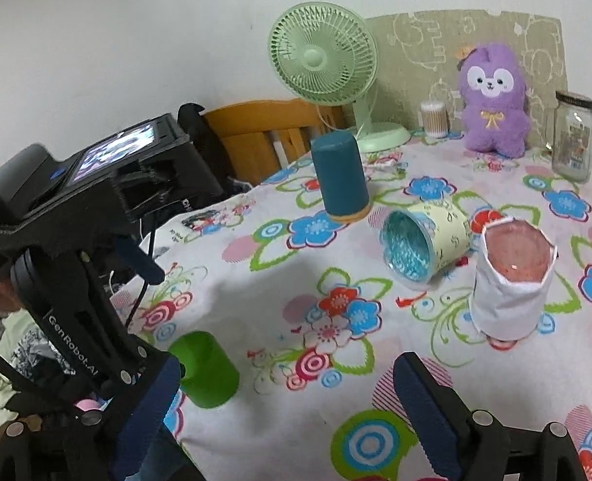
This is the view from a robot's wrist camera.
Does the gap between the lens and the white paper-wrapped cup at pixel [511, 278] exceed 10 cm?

Yep

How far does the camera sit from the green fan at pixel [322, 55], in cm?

45.3 cm

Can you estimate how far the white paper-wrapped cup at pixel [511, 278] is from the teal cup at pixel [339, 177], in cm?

23.5 cm

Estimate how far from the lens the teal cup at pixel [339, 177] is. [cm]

35.1 cm

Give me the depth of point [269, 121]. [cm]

88.7 cm

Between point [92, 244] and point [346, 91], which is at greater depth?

Point [346, 91]

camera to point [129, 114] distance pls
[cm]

110.4 cm

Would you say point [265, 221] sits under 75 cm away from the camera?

Yep

